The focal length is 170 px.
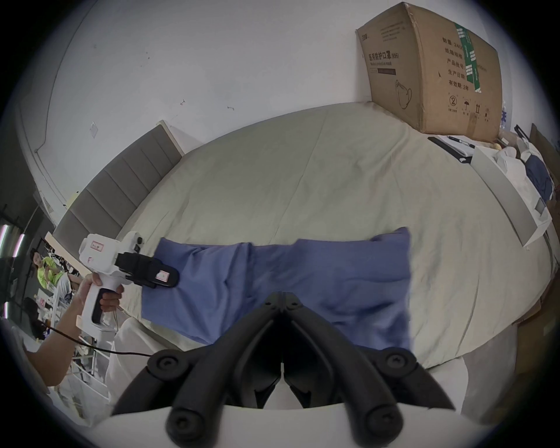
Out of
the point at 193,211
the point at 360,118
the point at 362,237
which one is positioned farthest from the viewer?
the point at 360,118

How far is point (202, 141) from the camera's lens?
114.2 centimetres

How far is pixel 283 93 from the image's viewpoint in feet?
2.749

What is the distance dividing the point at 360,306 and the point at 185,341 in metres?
0.268

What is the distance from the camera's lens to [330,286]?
187 mm

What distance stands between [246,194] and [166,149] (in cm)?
114.4

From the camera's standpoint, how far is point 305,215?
298mm

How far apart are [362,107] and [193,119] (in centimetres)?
115.6

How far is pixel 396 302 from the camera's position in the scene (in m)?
0.143

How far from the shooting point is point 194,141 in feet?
3.717

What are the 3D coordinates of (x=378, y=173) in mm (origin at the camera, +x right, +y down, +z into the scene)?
(215, -111, 310)

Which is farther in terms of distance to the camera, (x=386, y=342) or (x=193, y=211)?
(x=193, y=211)

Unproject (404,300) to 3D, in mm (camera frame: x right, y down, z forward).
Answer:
(143, 87, 142)

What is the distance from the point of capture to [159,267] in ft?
0.798

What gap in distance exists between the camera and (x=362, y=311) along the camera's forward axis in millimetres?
156

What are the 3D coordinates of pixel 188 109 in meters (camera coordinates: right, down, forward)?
(-0.686, -0.861, 0.925)

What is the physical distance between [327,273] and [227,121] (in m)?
1.221

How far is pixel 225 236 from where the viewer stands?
1.079 feet

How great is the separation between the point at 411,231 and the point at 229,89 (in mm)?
1217

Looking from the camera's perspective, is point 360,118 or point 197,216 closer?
point 197,216

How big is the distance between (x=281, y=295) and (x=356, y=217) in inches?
8.42

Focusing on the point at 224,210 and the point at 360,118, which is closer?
the point at 224,210

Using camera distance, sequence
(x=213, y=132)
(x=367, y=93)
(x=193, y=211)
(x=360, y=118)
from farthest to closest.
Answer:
(x=213, y=132)
(x=367, y=93)
(x=360, y=118)
(x=193, y=211)
